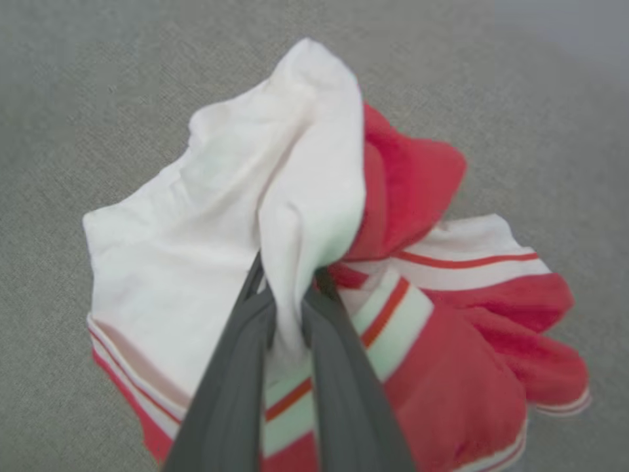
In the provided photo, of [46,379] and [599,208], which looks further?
[599,208]

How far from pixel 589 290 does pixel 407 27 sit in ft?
0.709

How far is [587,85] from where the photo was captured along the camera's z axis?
0.250 meters

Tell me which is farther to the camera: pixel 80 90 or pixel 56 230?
pixel 80 90

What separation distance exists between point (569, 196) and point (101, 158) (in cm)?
30.3

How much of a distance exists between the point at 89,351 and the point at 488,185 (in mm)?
262

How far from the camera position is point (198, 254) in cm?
11.9

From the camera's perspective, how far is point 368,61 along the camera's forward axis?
230 millimetres

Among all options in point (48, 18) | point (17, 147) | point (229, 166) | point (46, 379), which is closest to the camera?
point (229, 166)

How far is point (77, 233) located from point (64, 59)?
13.7cm

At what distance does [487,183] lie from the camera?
210mm

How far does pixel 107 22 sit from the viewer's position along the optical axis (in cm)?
22.3

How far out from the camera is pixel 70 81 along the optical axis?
207mm

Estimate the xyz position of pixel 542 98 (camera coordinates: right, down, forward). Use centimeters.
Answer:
(16.3, -9.9, 23.8)

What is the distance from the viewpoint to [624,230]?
0.212 metres

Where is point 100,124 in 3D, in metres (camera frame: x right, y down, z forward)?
(-0.144, -0.076, 0.200)

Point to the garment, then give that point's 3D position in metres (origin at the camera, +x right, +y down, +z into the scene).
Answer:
(232,249), at (-0.031, 0.005, 0.117)

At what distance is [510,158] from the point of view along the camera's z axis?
0.217m
